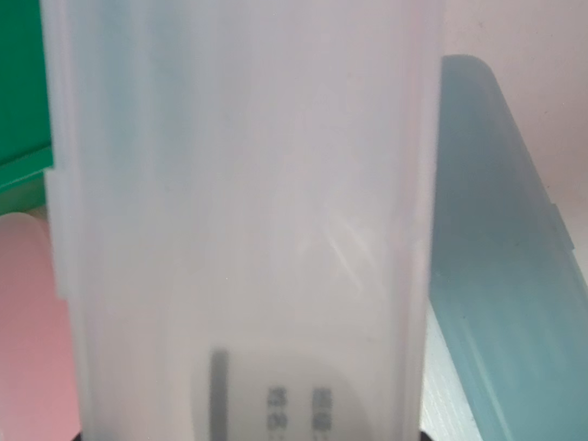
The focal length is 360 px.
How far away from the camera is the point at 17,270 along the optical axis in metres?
0.21

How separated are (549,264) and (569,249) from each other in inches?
0.59

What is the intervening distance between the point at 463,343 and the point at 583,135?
143 mm

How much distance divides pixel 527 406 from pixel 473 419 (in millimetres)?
31

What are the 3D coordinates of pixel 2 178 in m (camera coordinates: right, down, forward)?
(-0.148, -0.020, 0.174)

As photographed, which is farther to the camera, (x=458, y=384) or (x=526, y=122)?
(x=526, y=122)

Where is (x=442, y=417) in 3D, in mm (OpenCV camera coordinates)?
(85, 107, 212)

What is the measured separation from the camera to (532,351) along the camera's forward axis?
0.22 m

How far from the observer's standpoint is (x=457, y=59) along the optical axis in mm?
253

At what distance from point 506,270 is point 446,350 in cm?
5.8

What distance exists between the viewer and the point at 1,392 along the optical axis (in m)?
0.19

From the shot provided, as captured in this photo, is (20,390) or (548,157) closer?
(20,390)

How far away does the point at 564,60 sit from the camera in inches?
10.00

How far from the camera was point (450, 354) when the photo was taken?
0.718 ft

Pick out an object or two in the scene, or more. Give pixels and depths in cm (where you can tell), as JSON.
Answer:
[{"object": "frosted white pencil case", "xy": [247, 175]}, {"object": "blue case", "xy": [529, 287], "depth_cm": 22.7}]

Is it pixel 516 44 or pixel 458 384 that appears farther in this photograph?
pixel 516 44

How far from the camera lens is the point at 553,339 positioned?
0.726 feet

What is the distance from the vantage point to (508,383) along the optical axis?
217mm
